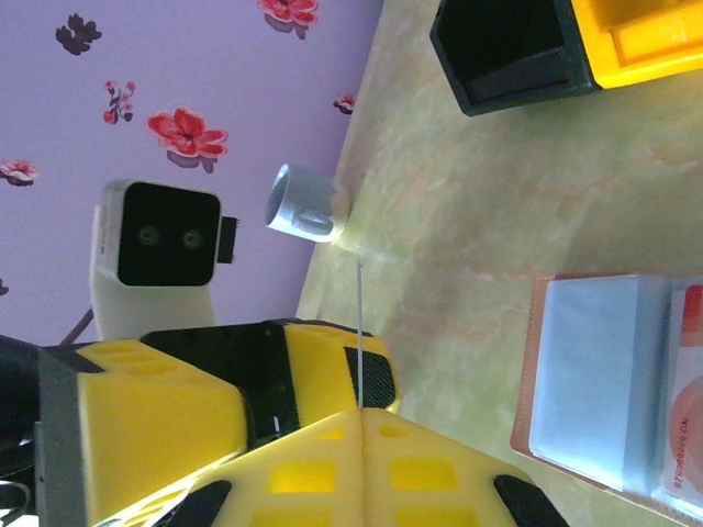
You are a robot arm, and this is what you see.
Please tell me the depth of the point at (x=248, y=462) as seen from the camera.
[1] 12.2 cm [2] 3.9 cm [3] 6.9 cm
[3] 6.9 cm
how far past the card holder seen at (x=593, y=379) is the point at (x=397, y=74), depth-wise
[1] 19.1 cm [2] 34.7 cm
[2] 34.7 cm
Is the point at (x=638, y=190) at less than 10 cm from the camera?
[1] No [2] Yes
[1] No
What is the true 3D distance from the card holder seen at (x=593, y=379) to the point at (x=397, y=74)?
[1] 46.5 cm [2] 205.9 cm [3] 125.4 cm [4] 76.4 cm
[1] 46.5 cm
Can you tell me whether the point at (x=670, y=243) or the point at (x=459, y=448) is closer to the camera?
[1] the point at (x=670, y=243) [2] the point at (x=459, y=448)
[2] the point at (x=459, y=448)
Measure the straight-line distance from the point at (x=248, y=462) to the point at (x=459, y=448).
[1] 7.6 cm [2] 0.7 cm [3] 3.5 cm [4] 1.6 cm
[3] 3.5 cm
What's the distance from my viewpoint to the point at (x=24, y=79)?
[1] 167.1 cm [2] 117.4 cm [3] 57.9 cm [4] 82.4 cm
[3] 57.9 cm
